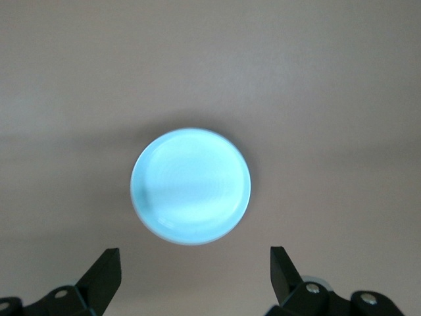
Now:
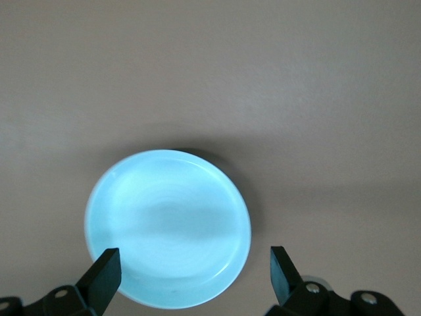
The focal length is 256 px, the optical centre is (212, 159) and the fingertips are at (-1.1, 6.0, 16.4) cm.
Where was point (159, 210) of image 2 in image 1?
[183, 174]
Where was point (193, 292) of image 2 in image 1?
[209, 231]
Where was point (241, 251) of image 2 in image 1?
[242, 202]
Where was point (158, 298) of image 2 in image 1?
[186, 237]
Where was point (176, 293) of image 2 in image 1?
[198, 233]
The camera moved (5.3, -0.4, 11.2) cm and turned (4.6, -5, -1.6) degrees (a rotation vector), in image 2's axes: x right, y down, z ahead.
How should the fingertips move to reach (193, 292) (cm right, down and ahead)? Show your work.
Match in image 1: (209, 231)
Lens distortion: small
Without the rotation = (209, 231) rotated by (-4.6, 5, 1.6) degrees = (229, 254)
Shift in y = 254 - 292 = -38 px
Pixels from centre = 254 - 159 = 95 px
Depth = (focal length · move down - pixels from centre · move ahead) / shift = (256 · (-0.4) - 95 · 11.2) / (-38) = (-102.4 - 1064) / (-38) = -1166.4 / (-38) = 30.7 cm
Right of the camera ≈ -2.3 cm
Down from the camera ≈ 16.2 cm
Offset = (right, down, depth) - fingertips = (-2.3, 16.2, 30.7) - (-1.1, 6.0, 16.4) = (-1.2, 10.2, 14.3) cm
Between the fingers? no
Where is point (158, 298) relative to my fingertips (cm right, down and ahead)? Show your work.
Match in image 1: (186, 237)
Lens distortion: small
Without the rotation = (186, 237) rotated by (-4.6, 5, 1.6) degrees = (206, 259)
Shift in x = 206 - 158 = 48 px
Pixels from centre = 206 - 212 = -6 px
Depth = (focal length · move right - pixels from centre · move ahead) / shift = (256 · 5.3 - (-6) · 11.2) / 48 = (1356.8 - (-67.2)) / 48 = 1424 / 48 = 29.7 cm
Right of the camera ≈ -6.4 cm
Down from the camera ≈ 16.3 cm
Offset = (right, down, depth) - fingertips = (-6.4, 16.3, 29.7) - (-1.1, 6.0, 16.4) = (-5.3, 10.3, 13.3) cm
Between the fingers? no
